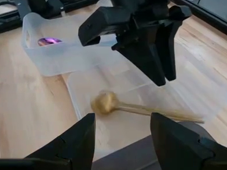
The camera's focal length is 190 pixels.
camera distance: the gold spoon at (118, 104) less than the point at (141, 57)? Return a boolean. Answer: False
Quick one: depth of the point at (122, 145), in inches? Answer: About 11.6 in.
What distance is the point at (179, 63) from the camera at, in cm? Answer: About 40.9 cm.
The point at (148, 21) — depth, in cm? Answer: About 22.4 cm.
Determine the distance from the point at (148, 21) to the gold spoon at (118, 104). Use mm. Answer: About 159 mm.
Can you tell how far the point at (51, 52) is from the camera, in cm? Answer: About 35.6 cm.
